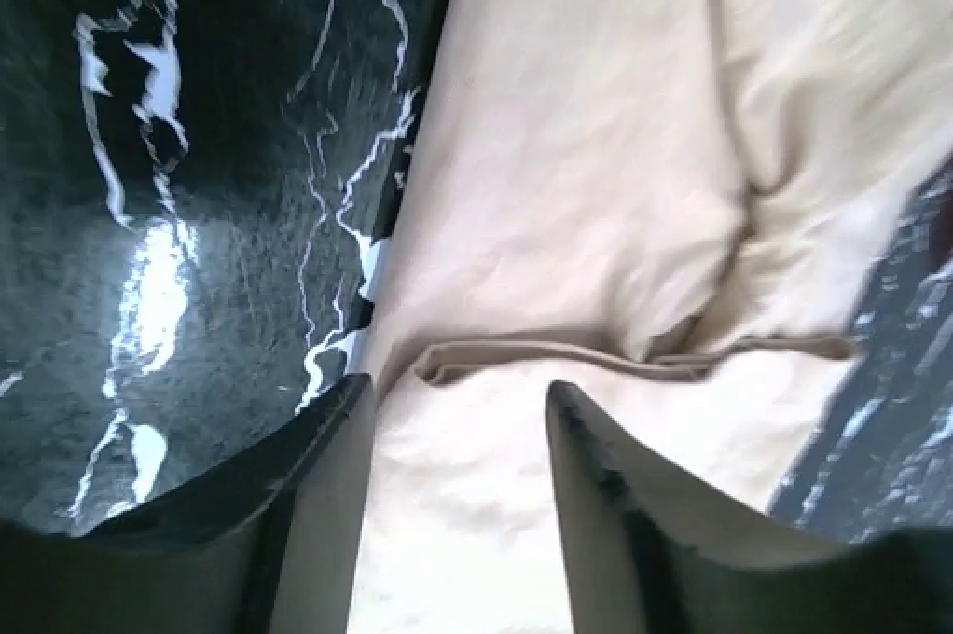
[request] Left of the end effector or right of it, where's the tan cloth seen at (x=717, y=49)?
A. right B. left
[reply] A. right
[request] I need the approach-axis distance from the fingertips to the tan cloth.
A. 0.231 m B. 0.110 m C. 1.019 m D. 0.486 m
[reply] B. 0.110 m
